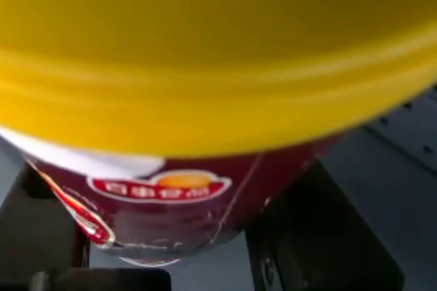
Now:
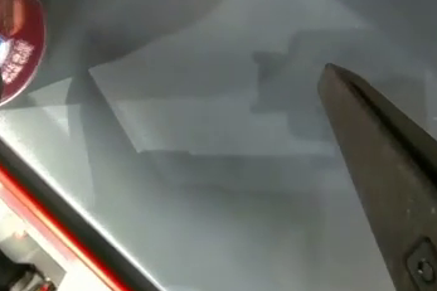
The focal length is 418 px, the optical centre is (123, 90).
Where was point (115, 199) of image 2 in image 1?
out of view
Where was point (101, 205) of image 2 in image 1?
out of view
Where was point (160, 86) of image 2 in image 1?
out of view
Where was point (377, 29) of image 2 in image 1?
out of view
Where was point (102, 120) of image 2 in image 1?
out of view
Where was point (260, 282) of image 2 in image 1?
out of view
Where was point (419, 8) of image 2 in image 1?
out of view
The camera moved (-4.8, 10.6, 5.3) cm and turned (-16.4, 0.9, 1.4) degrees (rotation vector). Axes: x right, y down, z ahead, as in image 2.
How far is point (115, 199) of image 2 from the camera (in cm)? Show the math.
In image 1: out of view, so can't triangulate
Estimated depth ≈ 16.2 cm
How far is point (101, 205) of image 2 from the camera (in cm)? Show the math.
In image 1: out of view, so can't triangulate
Estimated depth ≈ 16.2 cm
